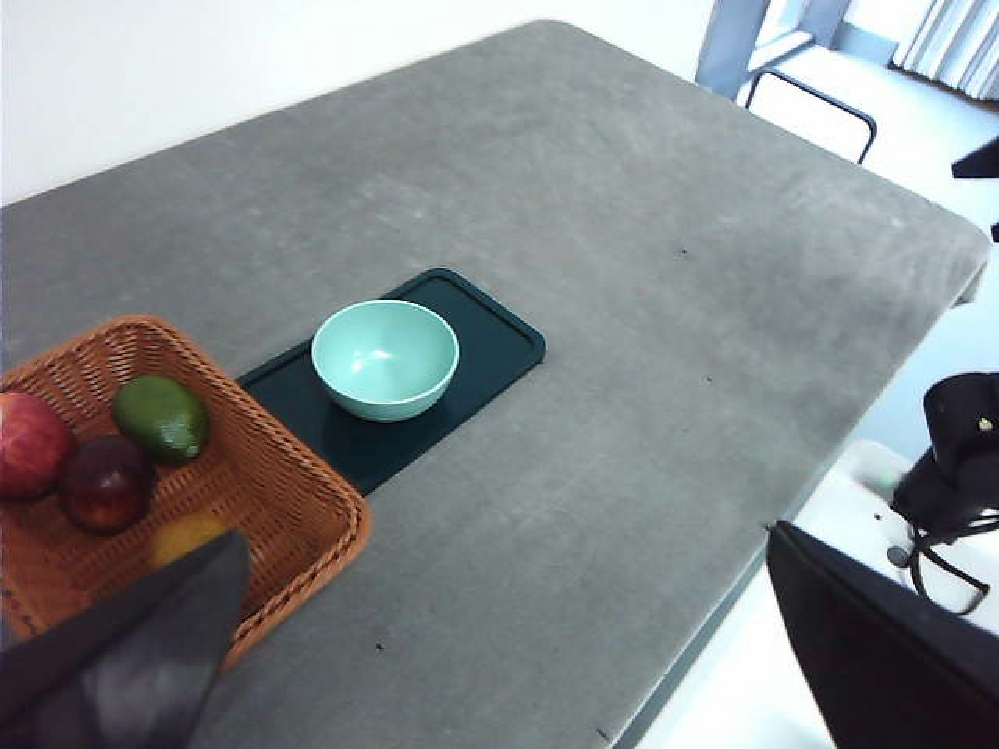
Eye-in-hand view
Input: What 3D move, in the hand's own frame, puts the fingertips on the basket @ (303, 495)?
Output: 15.1 cm to the left, 18.9 cm down and 34.3 cm forward
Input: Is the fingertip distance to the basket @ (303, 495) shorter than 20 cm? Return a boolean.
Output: False
